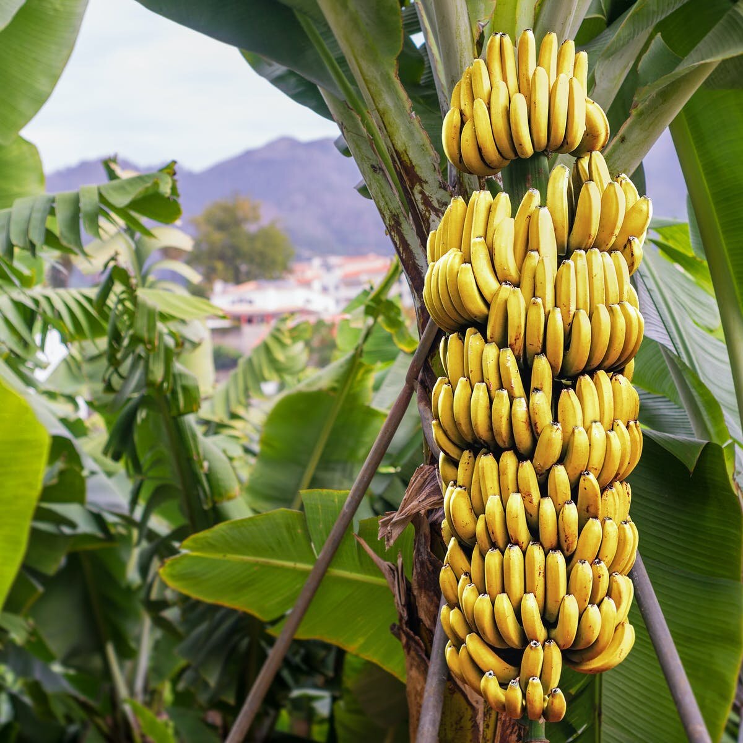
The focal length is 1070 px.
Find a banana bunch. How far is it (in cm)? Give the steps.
Position in the image: (521, 104)
Endpoints: (441, 136), (586, 81)
Size in pixels = √((586 − 441)² + (136 − 81)²) = 155 px
Real size ≈ 29.0 cm
Depth = focal length × real size / size in pixels = 1070 × 29.0 / 155 = 200.2 cm
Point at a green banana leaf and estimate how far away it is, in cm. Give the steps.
Position in the image: (285, 566)
Endpoints: (184, 542), (394, 604)
Size in pixels = √((394 − 184)² + (604 − 542)²) = 219 px
Real size ≈ 57.9 cm
Depth = focal length × real size / size in pixels = 1070 × 57.9 / 219 = 282.9 cm
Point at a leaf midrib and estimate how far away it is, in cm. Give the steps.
Position in the image: (286, 566)
Endpoints: (176, 557), (386, 581)
Size in pixels = √((386 − 176)² + (581 − 557)²) = 211 px
Real size ≈ 55.8 cm
Depth = focal length × real size / size in pixels = 1070 × 55.8 / 211 = 283.0 cm
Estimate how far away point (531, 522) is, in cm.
194.8
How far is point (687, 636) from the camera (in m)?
2.434
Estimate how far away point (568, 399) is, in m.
1.948
